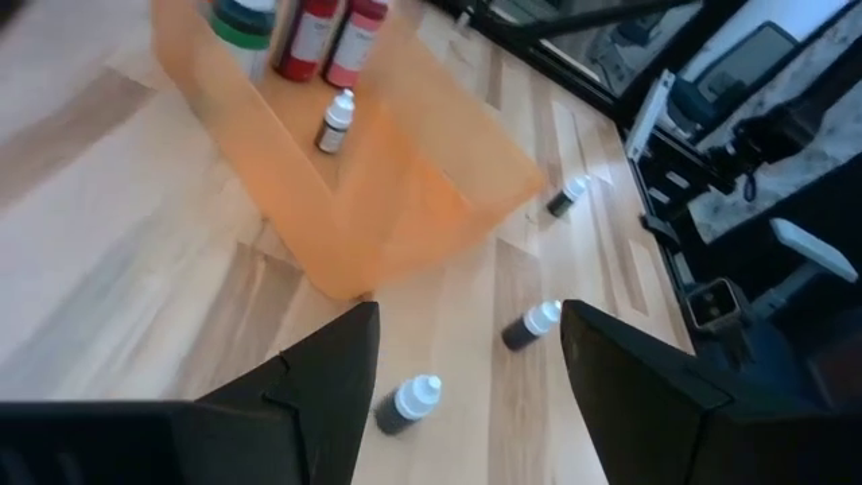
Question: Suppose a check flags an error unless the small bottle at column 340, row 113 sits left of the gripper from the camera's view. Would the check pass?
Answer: Yes

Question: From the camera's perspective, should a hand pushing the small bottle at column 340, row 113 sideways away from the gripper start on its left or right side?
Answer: Right

